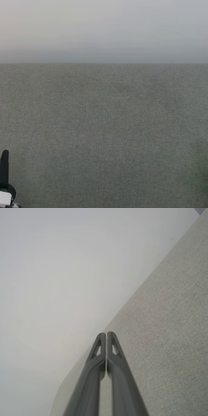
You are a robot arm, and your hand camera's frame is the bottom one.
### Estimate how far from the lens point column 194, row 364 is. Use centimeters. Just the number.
16.9

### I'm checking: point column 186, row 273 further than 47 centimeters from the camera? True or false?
false

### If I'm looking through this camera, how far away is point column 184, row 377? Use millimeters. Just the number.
173

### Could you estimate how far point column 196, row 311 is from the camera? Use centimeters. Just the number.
19.7

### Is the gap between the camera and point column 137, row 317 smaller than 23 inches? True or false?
true

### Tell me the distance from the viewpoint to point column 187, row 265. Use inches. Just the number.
10.2

